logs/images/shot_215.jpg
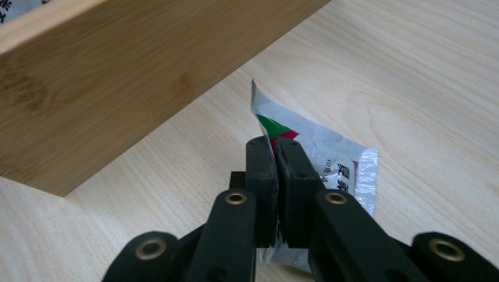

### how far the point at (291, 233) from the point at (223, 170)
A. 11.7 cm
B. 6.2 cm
B

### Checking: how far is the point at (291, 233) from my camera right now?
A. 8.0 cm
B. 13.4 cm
A

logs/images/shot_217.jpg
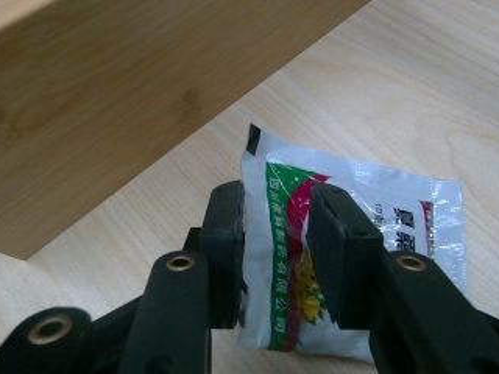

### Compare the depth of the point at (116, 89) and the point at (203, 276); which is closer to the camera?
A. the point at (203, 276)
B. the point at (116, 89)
A

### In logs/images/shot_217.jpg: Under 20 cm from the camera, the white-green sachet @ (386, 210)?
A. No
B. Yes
B

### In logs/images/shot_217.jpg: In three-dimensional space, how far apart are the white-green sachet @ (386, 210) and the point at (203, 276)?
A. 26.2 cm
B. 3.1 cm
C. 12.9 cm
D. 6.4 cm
D

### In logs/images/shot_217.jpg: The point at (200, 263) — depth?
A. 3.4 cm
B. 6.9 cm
B

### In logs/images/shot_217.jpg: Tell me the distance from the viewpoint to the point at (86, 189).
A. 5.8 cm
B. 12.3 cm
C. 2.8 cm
B

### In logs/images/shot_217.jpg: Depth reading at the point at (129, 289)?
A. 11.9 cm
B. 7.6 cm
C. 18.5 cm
A

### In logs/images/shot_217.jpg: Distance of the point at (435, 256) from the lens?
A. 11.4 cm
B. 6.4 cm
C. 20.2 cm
A

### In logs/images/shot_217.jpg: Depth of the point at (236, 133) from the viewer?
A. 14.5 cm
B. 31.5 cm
A

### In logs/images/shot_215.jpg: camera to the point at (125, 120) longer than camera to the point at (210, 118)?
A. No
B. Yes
A

